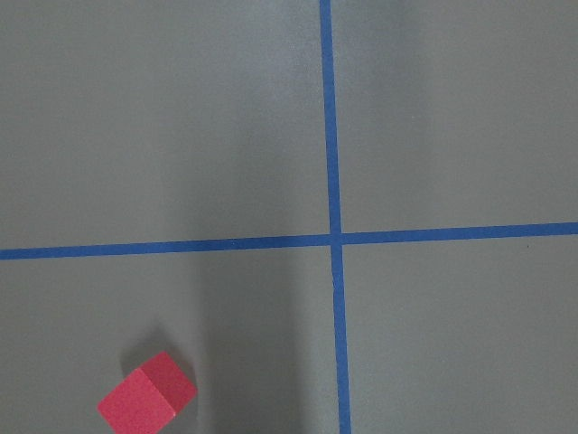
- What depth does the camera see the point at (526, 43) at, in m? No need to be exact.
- ~0.35 m.
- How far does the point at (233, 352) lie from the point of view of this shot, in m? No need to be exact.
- ~0.38 m.
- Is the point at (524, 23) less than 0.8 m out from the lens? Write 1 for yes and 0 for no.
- 1
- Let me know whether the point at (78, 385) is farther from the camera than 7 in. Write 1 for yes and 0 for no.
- 1
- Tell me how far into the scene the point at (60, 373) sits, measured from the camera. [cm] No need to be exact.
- ~39 cm.
